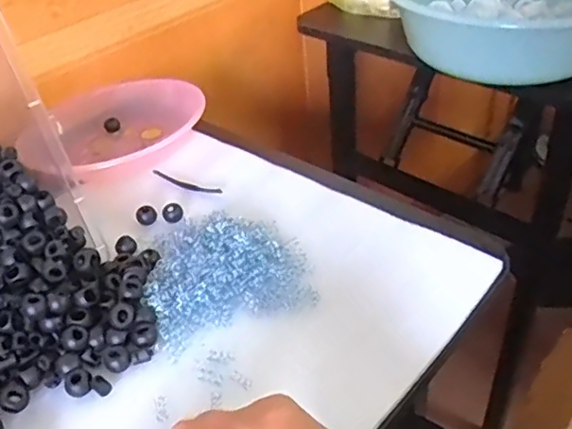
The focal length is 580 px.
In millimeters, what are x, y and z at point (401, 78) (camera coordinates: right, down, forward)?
(221, -260, 1121)

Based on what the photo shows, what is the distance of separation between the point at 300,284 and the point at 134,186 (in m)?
0.21

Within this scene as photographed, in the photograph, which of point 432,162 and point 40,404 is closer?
point 40,404

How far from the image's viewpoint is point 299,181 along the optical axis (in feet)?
1.72

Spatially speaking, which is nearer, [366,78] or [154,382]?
[154,382]

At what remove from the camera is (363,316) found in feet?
1.37

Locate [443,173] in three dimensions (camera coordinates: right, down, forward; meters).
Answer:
(0.374, -0.097, 1.388)

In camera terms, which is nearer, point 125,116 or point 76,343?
point 76,343

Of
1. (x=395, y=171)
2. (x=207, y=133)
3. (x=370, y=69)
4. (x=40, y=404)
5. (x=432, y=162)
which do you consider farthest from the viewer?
(x=432, y=162)

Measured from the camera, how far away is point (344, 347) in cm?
39.5

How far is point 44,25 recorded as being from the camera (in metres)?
0.61

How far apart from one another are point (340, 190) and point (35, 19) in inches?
14.56

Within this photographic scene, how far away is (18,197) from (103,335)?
0.13 metres

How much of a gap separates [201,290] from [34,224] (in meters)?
0.14

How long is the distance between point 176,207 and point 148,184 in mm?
60

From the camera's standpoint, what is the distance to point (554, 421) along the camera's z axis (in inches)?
21.11

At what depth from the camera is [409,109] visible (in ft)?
2.90

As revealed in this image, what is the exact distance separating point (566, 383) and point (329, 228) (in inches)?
11.82

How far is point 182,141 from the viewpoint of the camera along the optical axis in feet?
1.95

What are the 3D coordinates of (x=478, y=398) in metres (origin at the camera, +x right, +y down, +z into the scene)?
(0.367, 0.350, 1.117)

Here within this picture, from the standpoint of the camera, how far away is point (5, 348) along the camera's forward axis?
39.3 centimetres

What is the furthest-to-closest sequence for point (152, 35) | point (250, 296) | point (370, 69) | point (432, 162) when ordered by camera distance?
point (432, 162) → point (370, 69) → point (152, 35) → point (250, 296)

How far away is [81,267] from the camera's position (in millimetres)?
430
